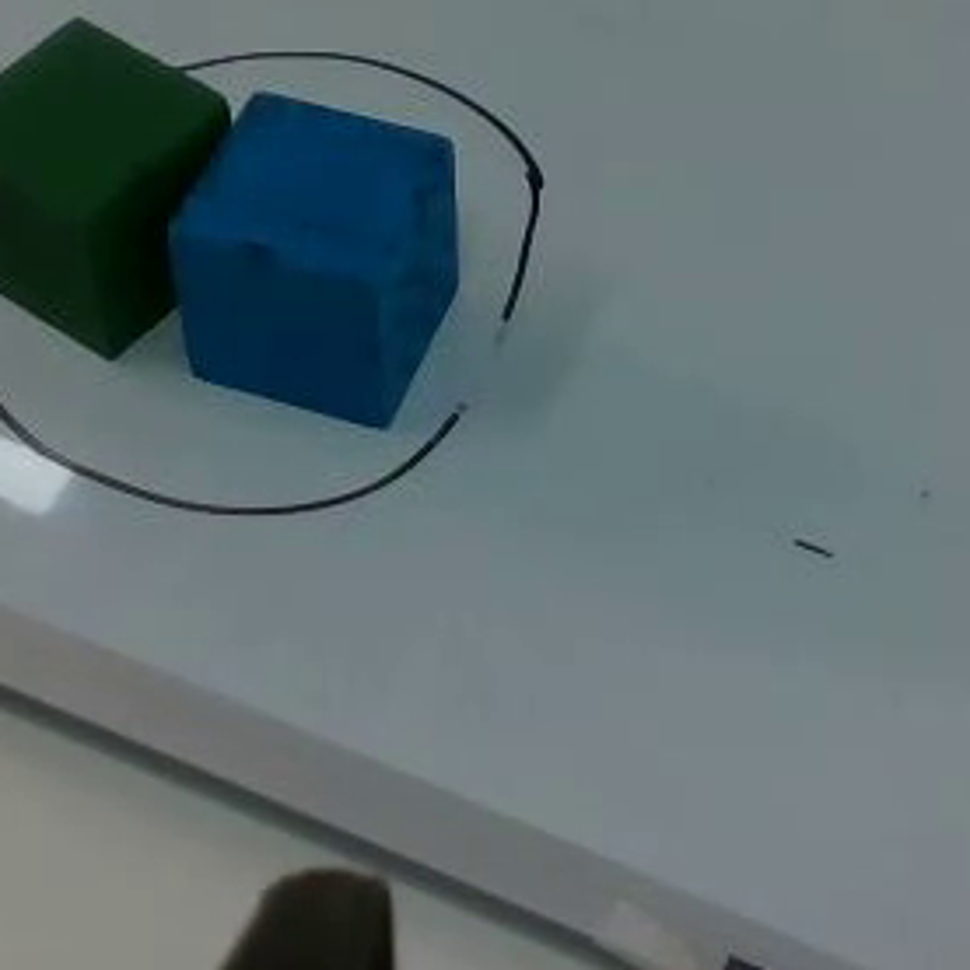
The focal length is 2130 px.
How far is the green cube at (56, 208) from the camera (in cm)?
49.9
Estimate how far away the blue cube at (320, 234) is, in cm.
48.3
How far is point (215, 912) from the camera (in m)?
0.417
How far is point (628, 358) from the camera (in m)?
0.505
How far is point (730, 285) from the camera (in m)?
0.520
